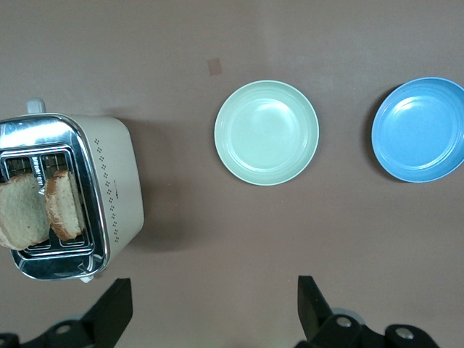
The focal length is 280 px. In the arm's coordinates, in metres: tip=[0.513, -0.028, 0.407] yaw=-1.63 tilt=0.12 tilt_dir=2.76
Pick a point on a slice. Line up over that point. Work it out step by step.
Slice: at (25, 225)
Where the gripper would land: (236, 168)
Gap right in the image ≈ -0.300 m
Gap up in the image ≈ -0.046 m
Image right, in the arm's axes = (cos(yaw), sin(yaw)) = (cos(-1.63), sin(-1.63)) = (-0.059, -0.998)
Image up, in the arm's axes = (-sin(yaw), cos(yaw)) = (0.998, -0.059)
Move = gap right × image right + gap up × image up = -0.300 × (-0.059, -0.998) + (-0.046) × (0.998, -0.059) = (-0.028, 0.302) m
Target = tip + move = (0.513, -0.028) + (-0.028, 0.302) = (0.485, 0.274) m
Length of the move = √((-0.028)² + 0.302²) = 0.303 m
Lined up before moving (within 0.02 m)? 0.303 ≥ 0.02, so no
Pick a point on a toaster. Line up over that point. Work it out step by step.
Toaster: at (42, 143)
Where the gripper would land: (236, 168)
Gap right in the image ≈ -0.265 m
Gap up in the image ≈ 0.070 m
Image right, in the arm's axes = (cos(yaw), sin(yaw)) = (cos(-1.63), sin(-1.63)) = (-0.059, -0.998)
Image up, in the arm's axes = (-sin(yaw), cos(yaw)) = (0.998, -0.059)
Move = gap right × image right + gap up × image up = -0.265 × (-0.059, -0.998) + 0.070 × (0.998, -0.059) = (0.085, 0.260) m
Target = tip + move = (0.513, -0.028) + (0.085, 0.260) = (0.598, 0.232) m
Length of the move = √(0.085² + 0.260²) = 0.274 m
Lined up before moving (within 0.02 m)? 0.274 ≥ 0.02, so no
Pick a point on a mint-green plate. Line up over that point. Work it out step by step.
Mint-green plate: at (266, 130)
Where the gripper would land: (236, 168)
Gap right in the image ≈ 0.060 m
Gap up in the image ≈ 0.074 m
Image right, in the arm's axes = (cos(yaw), sin(yaw)) = (cos(-1.63), sin(-1.63)) = (-0.059, -0.998)
Image up, in the arm's axes = (-sin(yaw), cos(yaw)) = (0.998, -0.059)
Move = gap right × image right + gap up × image up = 0.060 × (-0.059, -0.998) + 0.074 × (0.998, -0.059) = (0.070, -0.064) m
Target = tip + move = (0.513, -0.028) + (0.070, -0.064) = (0.583, -0.092) m
Length of the move = √(0.070² + (-0.064)²) = 0.095 m
Lined up before moving (within 0.02 m)? 0.095 ≥ 0.02, so no
